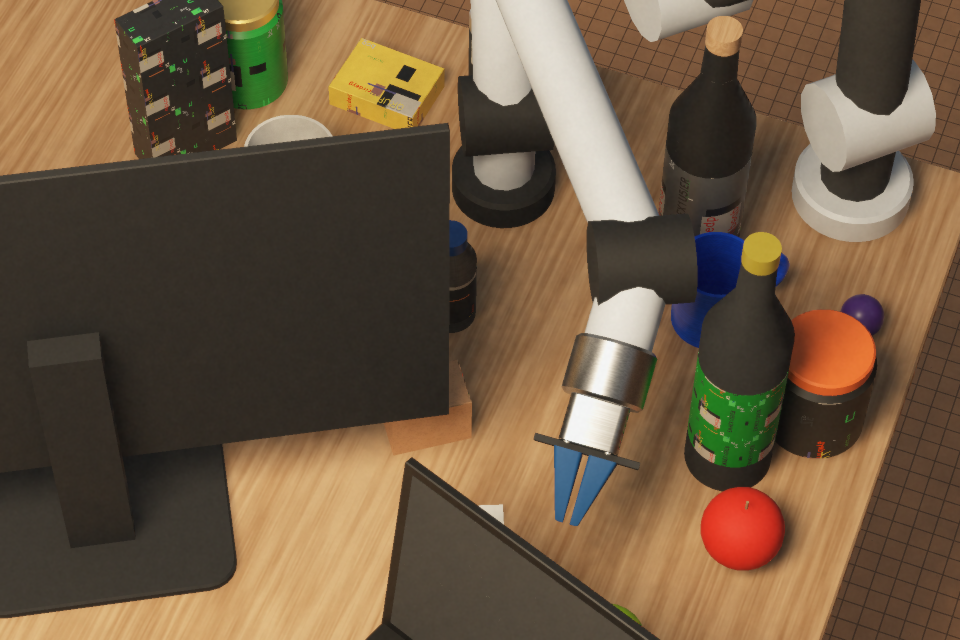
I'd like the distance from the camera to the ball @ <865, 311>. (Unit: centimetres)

229

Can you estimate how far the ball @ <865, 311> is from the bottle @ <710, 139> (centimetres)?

23

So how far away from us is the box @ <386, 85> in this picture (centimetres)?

245

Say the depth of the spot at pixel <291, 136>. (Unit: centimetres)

236

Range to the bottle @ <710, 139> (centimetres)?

220

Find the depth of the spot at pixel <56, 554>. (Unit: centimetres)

217

